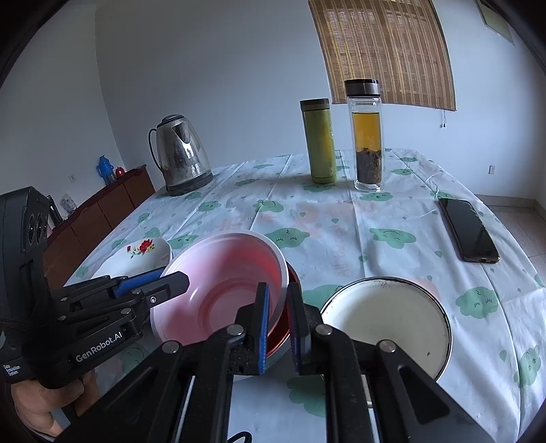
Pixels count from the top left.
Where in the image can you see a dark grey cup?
I can't tell, because I don't see any dark grey cup.
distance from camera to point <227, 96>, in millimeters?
1497mm
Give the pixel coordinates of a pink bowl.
<222, 286>
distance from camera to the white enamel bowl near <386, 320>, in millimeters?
152mm
